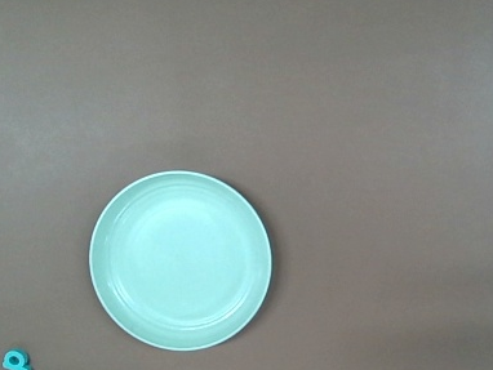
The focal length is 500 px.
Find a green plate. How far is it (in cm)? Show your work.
Location: (181, 262)
Edge pixels: (116, 195), (245, 325)
Size in pixels = sqrt((245 - 116)^2 + (325 - 195)^2) = 183 px
Physical size: about 19.8 cm
Depth = focal length * physical size / size in pixels = 500 * 19.8 / 183 = 54.1 cm
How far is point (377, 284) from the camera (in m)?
0.572
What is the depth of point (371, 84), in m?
0.541
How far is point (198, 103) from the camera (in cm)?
54.5
